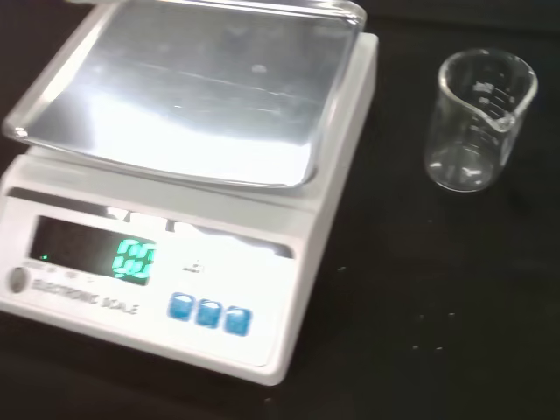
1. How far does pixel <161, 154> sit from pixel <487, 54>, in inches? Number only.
7.9
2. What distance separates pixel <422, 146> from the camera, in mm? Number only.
379
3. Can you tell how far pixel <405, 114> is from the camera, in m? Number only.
0.398
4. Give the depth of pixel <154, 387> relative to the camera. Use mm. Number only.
294
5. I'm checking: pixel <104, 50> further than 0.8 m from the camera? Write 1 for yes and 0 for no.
0
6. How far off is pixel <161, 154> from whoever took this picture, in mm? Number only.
295
